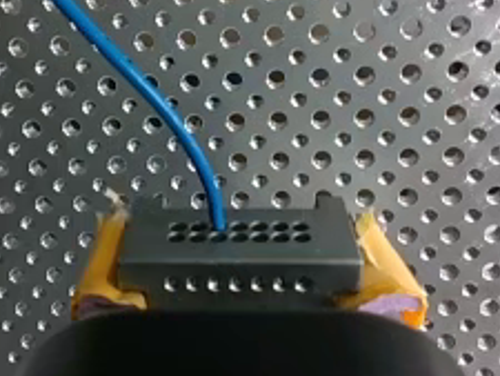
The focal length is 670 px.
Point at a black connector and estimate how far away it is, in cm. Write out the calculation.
Pixel: (241, 243)
Edges: (121, 251), (358, 251)
Span in the image = 358 - 121 = 237 px
Physical span ≈ 4.0 cm
Depth = focal length × physical span / span in the image = 670 × 4.0 / 237 = 11.3 cm
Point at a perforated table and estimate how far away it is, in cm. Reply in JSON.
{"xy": [472, 81], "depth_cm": 30.0}
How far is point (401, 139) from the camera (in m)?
0.312
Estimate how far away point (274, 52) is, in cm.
30.4
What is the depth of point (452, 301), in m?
0.339
